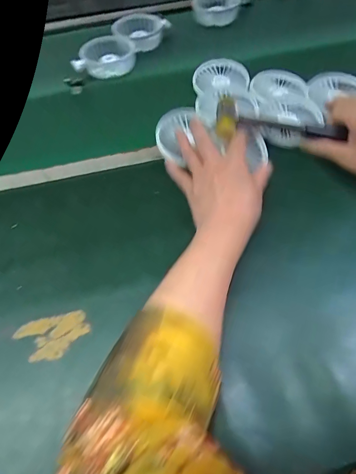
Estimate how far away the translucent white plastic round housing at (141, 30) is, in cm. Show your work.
Opposite edges: (111, 27), (171, 27)
Actual size ~ 10.5 cm
Size in the image = 171 - 111 = 60 px
Focal length ~ 310 px
Distance from the camera = focal length * actual size / size in the image = 310 * 10.5 / 60 = 54.2 cm
